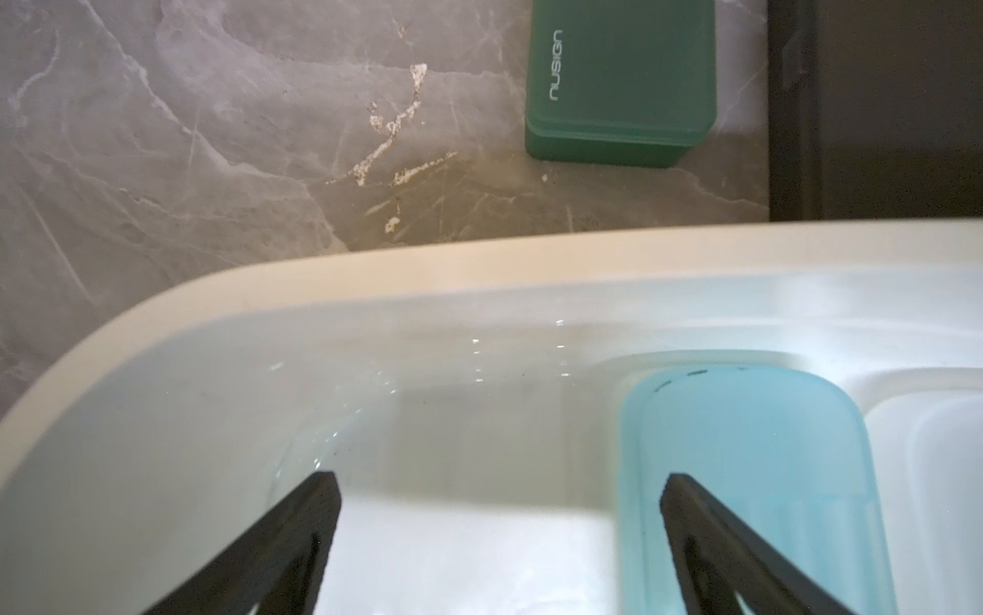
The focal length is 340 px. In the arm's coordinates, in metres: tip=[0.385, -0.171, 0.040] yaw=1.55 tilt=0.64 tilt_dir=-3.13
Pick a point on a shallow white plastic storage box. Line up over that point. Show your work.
Shallow white plastic storage box: pixel (531, 250)
Where the gripper would land: (497, 457)
Error right in the picture ≈ 0.007 m
Error up in the picture ≈ 0.051 m
Picture right, in the arm's axes = (cos(yaw), sin(yaw)) = (cos(1.55), sin(1.55)) = (0.021, 1.000)
Picture up, in the arm's axes = (-sin(yaw), cos(yaw)) = (-1.000, 0.021)
Move = error right · picture right + error up · picture up = 0.007 · (0.021, 1.000) + 0.051 · (-1.000, 0.021) = (-0.051, 0.008) m
Goal = tip + move = (0.385, -0.171) + (-0.051, 0.008) = (0.334, -0.163) m
Distance to move = √((-0.051)² + 0.008²) = 0.052 m
Already lined up (within 0.02 m)? 0.052 ≥ 0.02, so no
